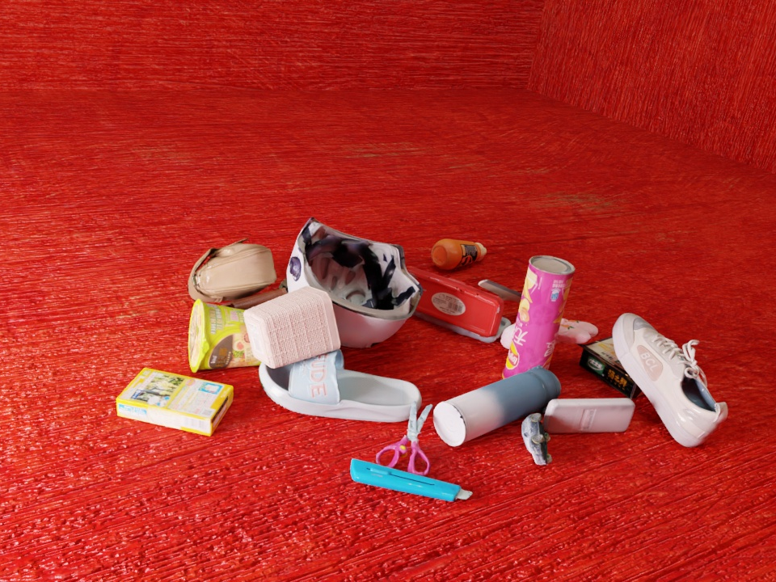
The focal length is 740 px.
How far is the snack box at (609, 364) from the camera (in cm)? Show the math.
Opposite edges: (600, 340), (633, 398)
True size across the line of sight ≈ 11.3 cm
Size in the image = √((633 - 600)² + (398 - 340)²) = 67 px
Depth = focal length · true size / size in the image = 740 · 11.3 / 67 = 124.8 cm
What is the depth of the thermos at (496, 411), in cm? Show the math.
Opposite edges: (436, 429), (560, 382)
True size across the line of sight ≈ 19.4 cm
Size in the image = √((560 - 436)² + (429 - 382)²) = 133 px
Depth = focal length · true size / size in the image = 740 · 19.4 / 133 = 107.9 cm
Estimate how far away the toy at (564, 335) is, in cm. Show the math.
Opposite edges: (500, 337), (598, 330)
True size across the line of sight ≈ 16.8 cm
Size in the image = √((598 - 500)² + (337 - 330)²) = 98 px
Depth = focal length · true size / size in the image = 740 · 16.8 / 98 = 126.9 cm
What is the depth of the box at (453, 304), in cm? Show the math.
Opposite edges: (408, 266), (509, 323)
True size across the line of sight ≈ 21.3 cm
Size in the image = √((509 - 408)² + (323 - 266)²) = 116 px
Depth = focal length · true size / size in the image = 740 · 21.3 / 116 = 135.9 cm
